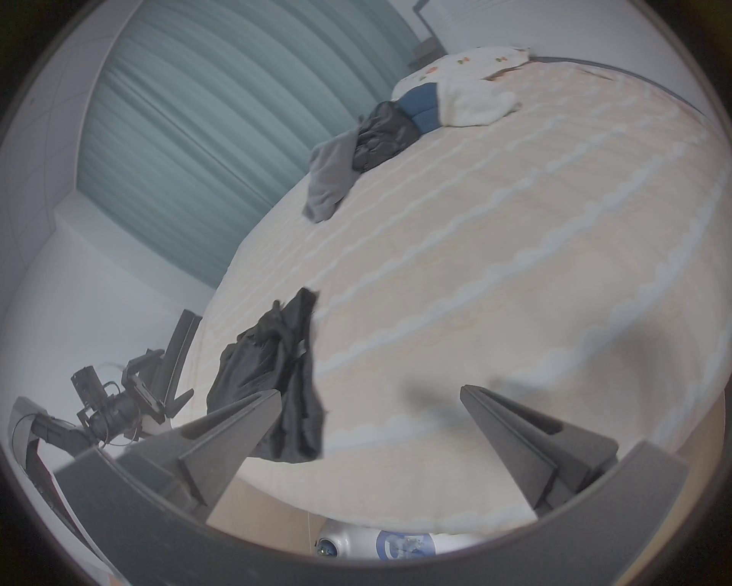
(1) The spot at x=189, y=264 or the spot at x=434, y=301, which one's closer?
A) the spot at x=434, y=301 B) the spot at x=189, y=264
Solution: A
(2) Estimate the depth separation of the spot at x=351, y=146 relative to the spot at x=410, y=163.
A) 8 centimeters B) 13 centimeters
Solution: A
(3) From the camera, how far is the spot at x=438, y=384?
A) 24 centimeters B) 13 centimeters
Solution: B
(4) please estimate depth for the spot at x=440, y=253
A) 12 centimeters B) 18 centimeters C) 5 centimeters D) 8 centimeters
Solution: B
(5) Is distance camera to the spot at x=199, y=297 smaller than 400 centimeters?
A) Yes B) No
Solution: A
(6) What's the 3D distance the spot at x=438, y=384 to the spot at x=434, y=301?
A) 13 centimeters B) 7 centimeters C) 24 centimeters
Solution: B
